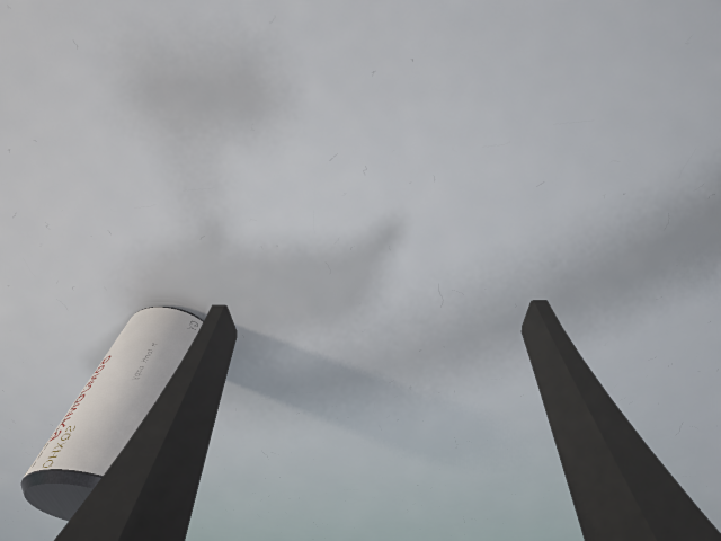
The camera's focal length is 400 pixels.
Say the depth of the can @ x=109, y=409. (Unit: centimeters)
21.8 centimeters

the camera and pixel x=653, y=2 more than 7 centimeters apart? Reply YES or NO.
YES

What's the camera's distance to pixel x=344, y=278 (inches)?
10.3 inches

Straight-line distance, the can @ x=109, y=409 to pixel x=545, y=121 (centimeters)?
27.4 centimeters

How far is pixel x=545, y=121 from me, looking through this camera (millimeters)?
194 millimeters

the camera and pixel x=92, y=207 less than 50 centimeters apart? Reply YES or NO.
YES

